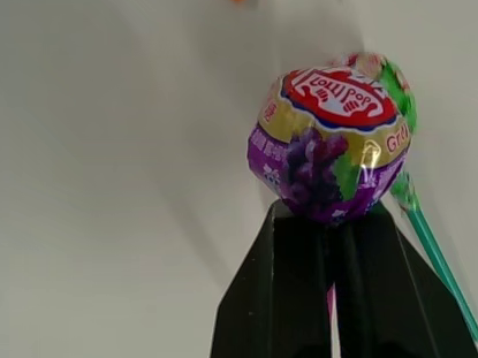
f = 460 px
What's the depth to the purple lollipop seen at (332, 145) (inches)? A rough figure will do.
The purple lollipop seen at (332, 145) sits about 3 inches away.

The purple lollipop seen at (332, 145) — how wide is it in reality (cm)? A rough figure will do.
Best guess: 3 centimetres.

